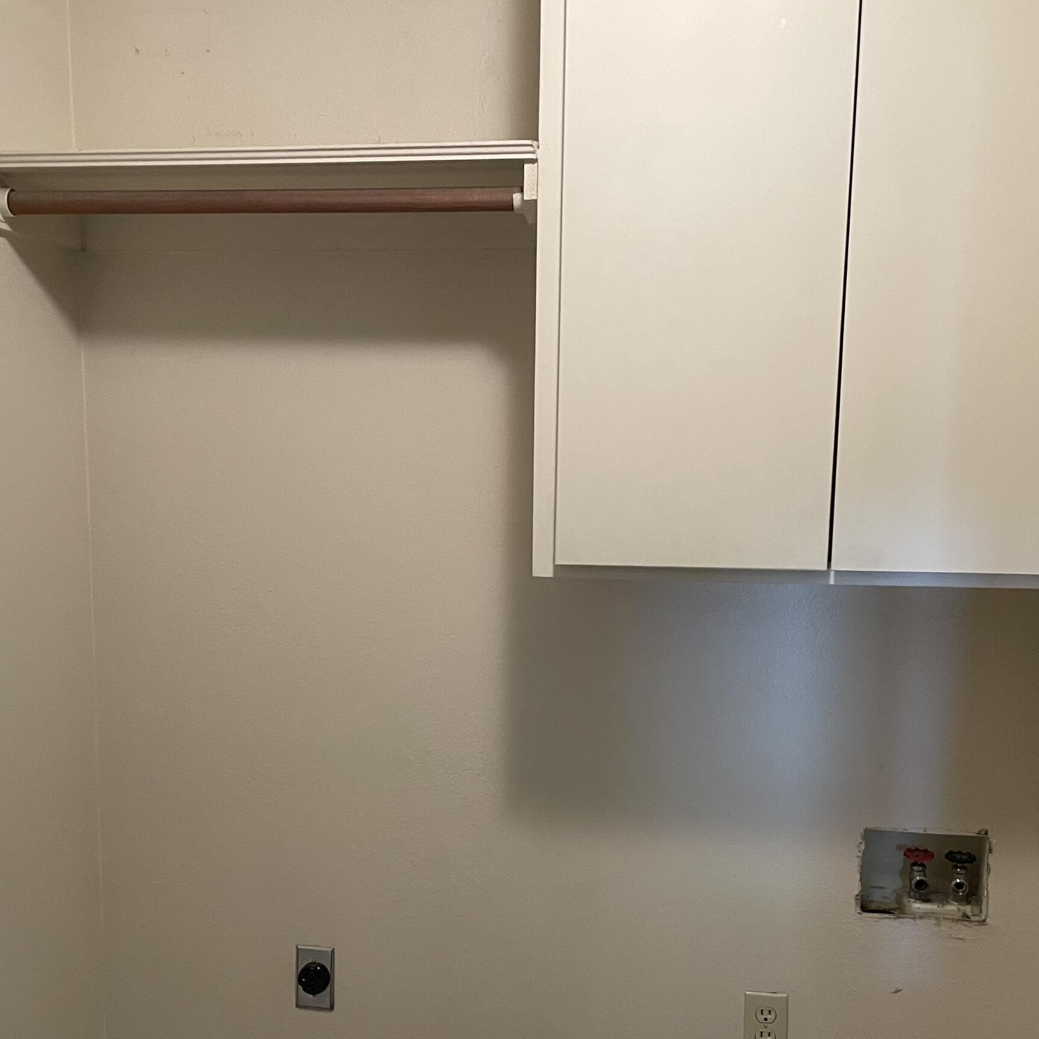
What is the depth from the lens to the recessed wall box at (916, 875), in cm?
218.2
